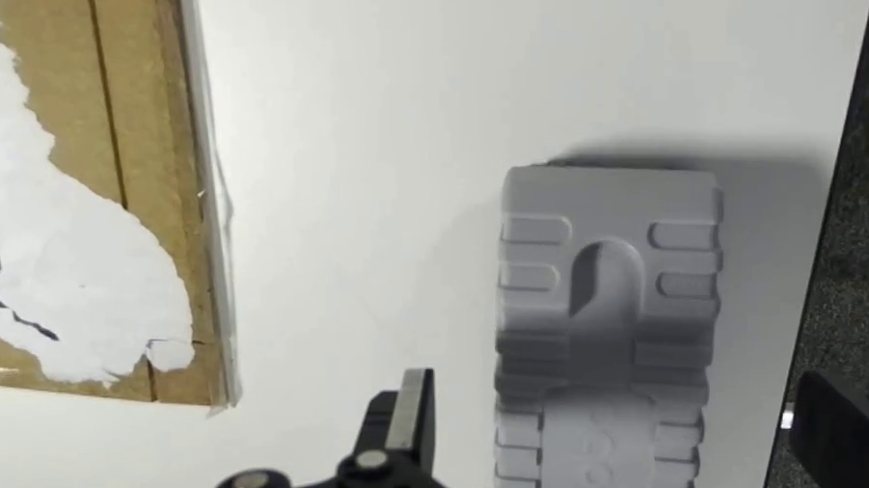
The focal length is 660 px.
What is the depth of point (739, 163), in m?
0.193
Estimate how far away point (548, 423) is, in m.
0.169
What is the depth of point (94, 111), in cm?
20.7
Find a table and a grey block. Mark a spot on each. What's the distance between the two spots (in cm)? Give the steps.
Table: at (351, 257), depth ≈ 21.9 cm
Grey block: at (606, 343), depth ≈ 16.2 cm
Gap in the image plane ≈ 7.8 cm
Depth gap = 21.9 - 16.2 = 5.7 cm
Straight-line distance = sqrt(gap in the image plane^2 + depth gap^2) = sqrt(7.8^2 + 5.7^2) = 9.7 cm
